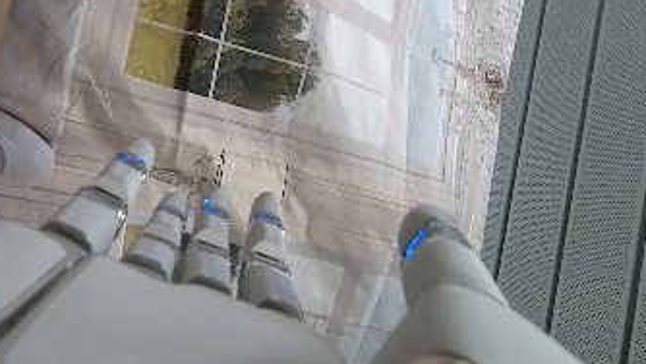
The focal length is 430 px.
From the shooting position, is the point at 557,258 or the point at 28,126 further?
the point at 557,258

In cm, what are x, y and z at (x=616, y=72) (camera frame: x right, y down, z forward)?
(84.6, -30.1, 152.9)

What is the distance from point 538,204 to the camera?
61.97 inches

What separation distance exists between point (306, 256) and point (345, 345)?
0.165 meters

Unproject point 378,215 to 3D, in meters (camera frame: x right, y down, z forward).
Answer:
(0.079, 0.051, 0.718)

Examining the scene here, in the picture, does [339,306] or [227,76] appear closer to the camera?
[227,76]

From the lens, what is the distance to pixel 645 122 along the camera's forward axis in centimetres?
143.1

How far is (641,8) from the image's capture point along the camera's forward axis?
60.23 inches

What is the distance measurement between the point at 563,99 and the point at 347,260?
3.943 feet

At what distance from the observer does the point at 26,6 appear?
0.489 metres

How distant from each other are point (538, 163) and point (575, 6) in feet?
1.658

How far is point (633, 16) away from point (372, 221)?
4.174 feet

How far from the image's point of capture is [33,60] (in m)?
0.493

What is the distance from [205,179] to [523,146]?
4.414 feet

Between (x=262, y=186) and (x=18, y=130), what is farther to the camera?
(x=262, y=186)

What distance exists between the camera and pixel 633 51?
4.948 ft

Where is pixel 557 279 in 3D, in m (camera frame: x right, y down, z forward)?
(0.678, 0.275, 1.479)

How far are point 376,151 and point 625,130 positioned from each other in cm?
107.8

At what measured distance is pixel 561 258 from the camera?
4.868 ft

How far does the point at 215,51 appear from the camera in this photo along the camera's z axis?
1.948 feet

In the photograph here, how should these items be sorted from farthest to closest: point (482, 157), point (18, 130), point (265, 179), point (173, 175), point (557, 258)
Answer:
point (557, 258) > point (482, 157) > point (265, 179) > point (173, 175) > point (18, 130)

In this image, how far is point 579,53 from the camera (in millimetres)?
1622

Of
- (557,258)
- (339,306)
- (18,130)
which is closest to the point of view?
(18,130)
